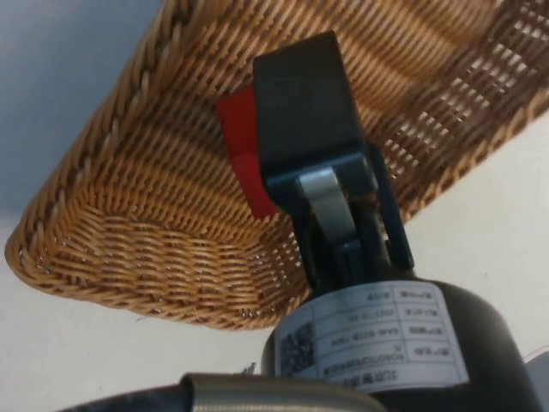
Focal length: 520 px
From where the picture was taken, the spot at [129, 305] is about 32.2 cm away.
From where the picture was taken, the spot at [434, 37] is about 28.3 cm away.
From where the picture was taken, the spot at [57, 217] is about 25.8 cm away.
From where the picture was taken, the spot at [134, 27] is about 25.6 cm away.
